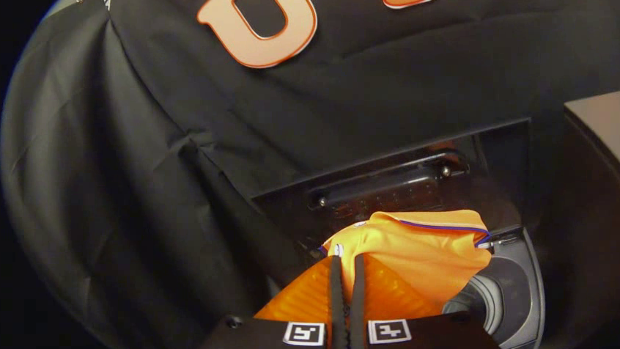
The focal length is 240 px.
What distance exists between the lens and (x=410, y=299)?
89 mm

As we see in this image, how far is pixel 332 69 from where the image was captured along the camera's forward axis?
19.46 inches

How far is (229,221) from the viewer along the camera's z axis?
0.79 meters

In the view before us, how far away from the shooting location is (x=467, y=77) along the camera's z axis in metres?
0.40

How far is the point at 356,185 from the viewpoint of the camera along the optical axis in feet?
0.99

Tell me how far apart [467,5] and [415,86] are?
265 millimetres

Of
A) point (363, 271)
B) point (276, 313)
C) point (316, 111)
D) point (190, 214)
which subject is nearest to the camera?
point (276, 313)

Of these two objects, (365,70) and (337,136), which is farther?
(337,136)

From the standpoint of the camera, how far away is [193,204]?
2.282 feet

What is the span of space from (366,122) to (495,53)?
38.6cm

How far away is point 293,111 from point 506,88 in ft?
1.82

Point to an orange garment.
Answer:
(429, 248)

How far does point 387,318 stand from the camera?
0.08 meters

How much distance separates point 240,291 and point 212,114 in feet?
2.26

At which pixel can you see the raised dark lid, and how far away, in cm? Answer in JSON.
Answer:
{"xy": [399, 182], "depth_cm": 27.0}

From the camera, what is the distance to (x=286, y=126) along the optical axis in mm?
658

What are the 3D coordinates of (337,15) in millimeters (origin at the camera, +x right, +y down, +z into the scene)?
(43, -387, 390)

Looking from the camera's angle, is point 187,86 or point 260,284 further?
point 260,284

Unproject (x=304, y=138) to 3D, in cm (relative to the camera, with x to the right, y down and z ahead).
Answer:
(-1.7, -11.8, 66.9)
